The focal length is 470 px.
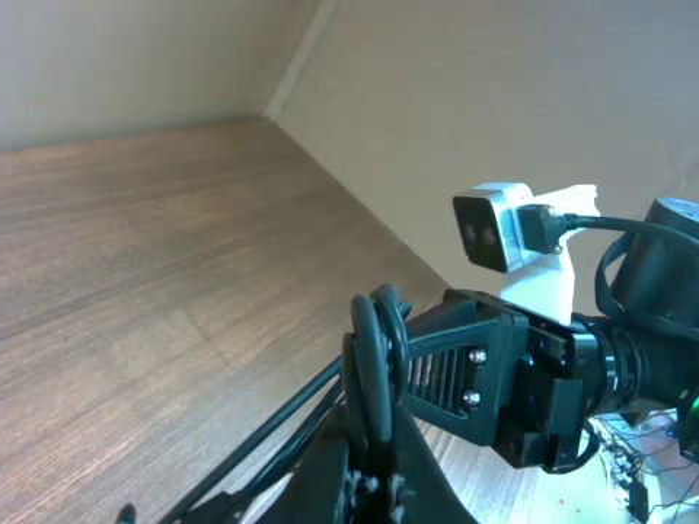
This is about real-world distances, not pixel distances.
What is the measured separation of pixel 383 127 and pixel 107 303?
0.571 meters

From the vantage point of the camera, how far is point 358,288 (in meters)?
0.763

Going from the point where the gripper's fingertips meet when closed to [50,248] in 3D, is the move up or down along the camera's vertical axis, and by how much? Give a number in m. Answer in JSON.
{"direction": "up", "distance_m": 0.049}

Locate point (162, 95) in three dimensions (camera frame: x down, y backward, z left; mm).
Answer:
(-257, -740, 287)

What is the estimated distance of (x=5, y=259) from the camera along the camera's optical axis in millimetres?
497

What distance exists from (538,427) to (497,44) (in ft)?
2.286

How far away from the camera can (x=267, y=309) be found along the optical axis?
63.2 centimetres

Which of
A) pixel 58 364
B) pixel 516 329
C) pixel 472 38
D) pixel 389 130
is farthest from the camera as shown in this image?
pixel 389 130

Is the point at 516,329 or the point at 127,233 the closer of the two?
the point at 516,329

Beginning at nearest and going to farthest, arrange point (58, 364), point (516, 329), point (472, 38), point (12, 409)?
point (516, 329) < point (12, 409) < point (58, 364) < point (472, 38)

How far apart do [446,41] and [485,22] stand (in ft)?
0.227

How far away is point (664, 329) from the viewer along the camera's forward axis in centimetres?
23.9

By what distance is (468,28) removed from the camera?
758mm

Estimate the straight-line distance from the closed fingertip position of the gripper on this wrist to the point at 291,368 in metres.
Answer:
0.508

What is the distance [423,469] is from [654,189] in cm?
78.1

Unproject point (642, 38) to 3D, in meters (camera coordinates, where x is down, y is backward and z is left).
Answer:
(-0.317, -0.643, -0.416)

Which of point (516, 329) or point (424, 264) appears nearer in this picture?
point (516, 329)

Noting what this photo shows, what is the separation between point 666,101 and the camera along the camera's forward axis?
0.649 metres

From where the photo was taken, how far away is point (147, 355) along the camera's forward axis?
504 millimetres

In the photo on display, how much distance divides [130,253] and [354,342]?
55.2cm

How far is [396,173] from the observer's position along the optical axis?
0.897m

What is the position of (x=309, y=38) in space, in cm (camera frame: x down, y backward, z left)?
(-42.4, -89.8, 7.5)

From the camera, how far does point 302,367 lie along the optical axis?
59.8 cm

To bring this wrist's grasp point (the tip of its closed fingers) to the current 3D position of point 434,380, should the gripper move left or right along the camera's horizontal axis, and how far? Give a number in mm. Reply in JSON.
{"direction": "right", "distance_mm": 37}

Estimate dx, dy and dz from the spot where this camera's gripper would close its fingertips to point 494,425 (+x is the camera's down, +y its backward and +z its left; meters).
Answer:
(0.045, -0.127, -0.066)

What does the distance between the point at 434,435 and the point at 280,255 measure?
341 mm

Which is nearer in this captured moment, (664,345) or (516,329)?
(516,329)
